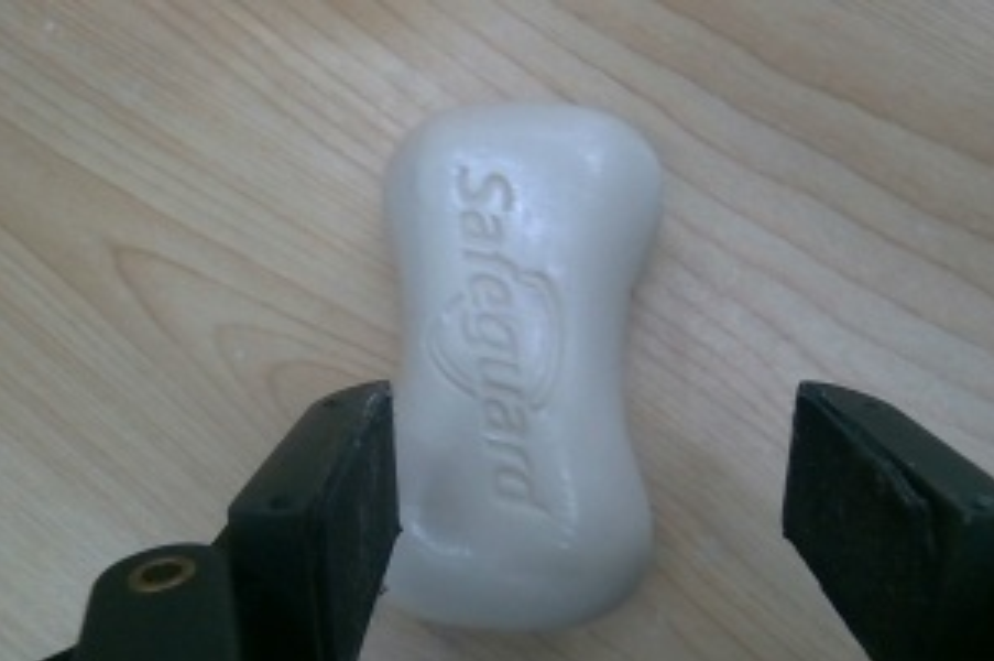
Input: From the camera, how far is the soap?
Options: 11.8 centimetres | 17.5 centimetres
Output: 11.8 centimetres
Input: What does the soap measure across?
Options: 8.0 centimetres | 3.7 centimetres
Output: 3.7 centimetres
